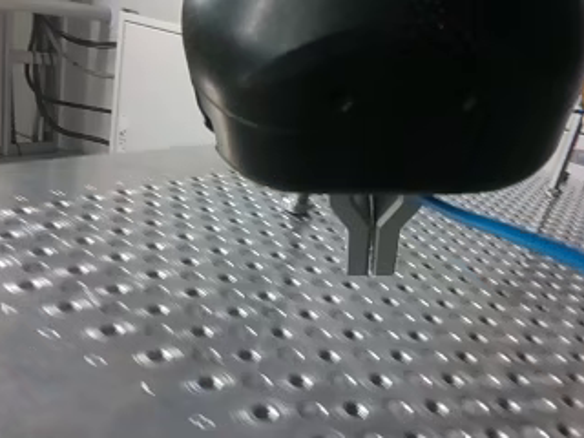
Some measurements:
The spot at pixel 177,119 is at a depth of 1560 millimeters.
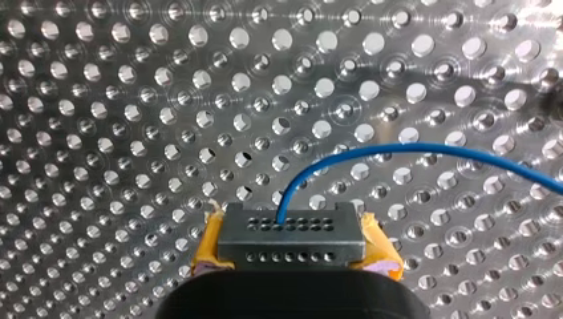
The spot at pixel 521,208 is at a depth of 186 millimeters.
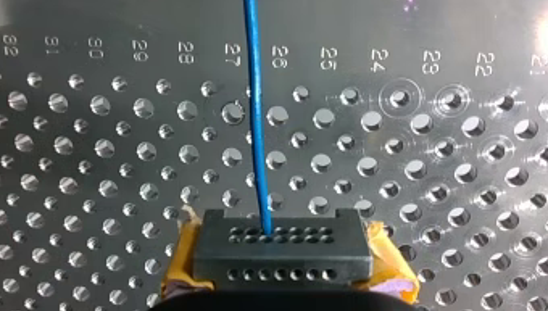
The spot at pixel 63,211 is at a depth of 238 millimeters.
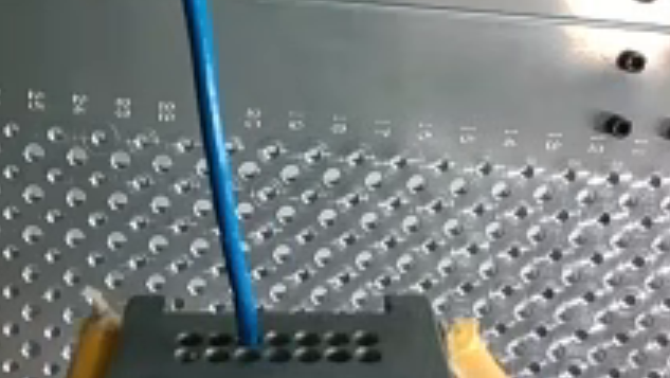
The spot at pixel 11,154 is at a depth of 434 millimeters.
